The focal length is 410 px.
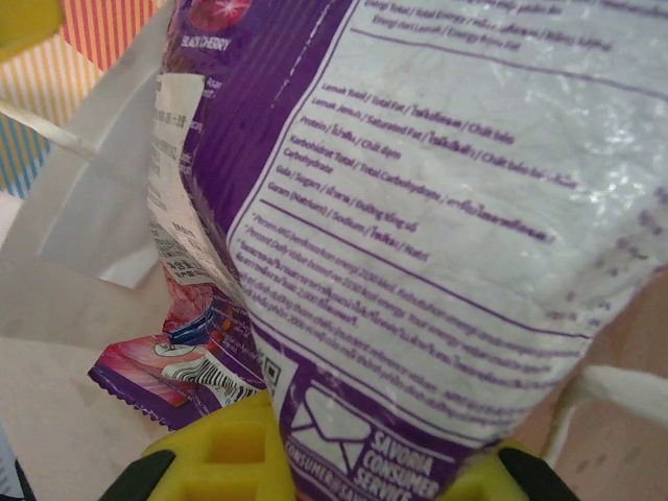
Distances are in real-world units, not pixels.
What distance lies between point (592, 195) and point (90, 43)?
488 millimetres

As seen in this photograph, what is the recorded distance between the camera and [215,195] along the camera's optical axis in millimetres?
62

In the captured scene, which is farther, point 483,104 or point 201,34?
point 201,34

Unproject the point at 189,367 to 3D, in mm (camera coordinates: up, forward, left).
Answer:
(-33, 116, 40)

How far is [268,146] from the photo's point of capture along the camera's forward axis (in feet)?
0.191

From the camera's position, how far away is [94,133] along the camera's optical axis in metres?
0.130

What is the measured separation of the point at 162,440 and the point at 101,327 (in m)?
0.105

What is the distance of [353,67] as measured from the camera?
0.054m

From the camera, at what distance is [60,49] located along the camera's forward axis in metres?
0.390

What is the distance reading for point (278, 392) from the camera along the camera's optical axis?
5.7cm

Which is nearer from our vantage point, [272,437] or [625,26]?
[625,26]

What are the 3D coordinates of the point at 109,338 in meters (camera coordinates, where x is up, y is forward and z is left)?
(-0.033, 0.155, 0.084)

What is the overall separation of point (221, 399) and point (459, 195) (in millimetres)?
90

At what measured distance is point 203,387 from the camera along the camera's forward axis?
113 millimetres

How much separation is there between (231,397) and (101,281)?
75mm

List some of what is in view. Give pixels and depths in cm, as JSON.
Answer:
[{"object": "purple snack packet", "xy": [418, 209], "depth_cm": 4.9}, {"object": "white paper bag", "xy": [89, 199], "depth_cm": 13.8}]

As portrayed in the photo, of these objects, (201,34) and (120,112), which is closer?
(201,34)

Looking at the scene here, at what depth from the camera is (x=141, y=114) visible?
132 millimetres
